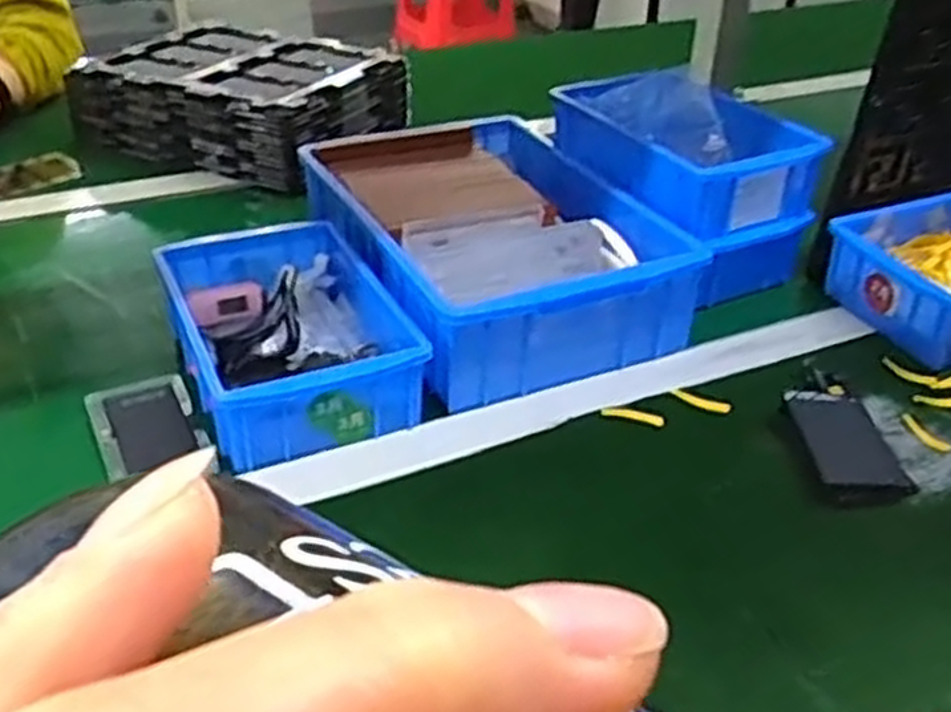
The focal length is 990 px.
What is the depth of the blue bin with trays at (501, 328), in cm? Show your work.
Edge pixels: (356, 251), (708, 251)
Actual size ≈ 27.3 cm
Size in the image = 708 - 356 = 352 px
Distance from the camera = focal length × actual size / size in the image = 990 × 27.3 / 352 = 76.8 cm
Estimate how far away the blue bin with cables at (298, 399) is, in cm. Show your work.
Edge pixels: (195, 400), (427, 338)
Actual size ≈ 16.1 cm
Size in the image = √((427 - 195)² + (400 - 338)²) = 240 px
Distance from the camera = focal length × actual size / size in the image = 990 × 16.1 / 240 = 66.4 cm
